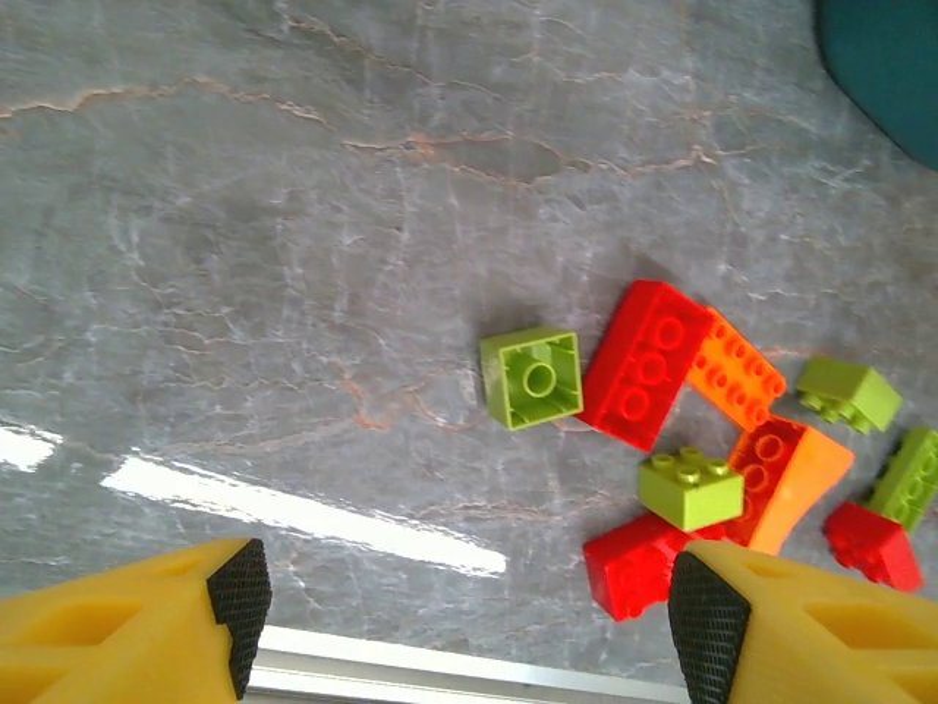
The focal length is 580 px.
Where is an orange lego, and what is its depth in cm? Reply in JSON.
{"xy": [730, 373], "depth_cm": 26.4}
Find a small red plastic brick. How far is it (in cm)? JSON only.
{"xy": [652, 338], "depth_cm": 23.2}
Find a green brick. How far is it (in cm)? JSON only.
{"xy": [847, 392], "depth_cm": 27.0}
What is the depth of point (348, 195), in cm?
19.9
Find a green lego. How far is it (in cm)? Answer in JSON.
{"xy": [529, 365], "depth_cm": 21.1}
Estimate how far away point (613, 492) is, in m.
0.264
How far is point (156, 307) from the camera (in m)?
0.184
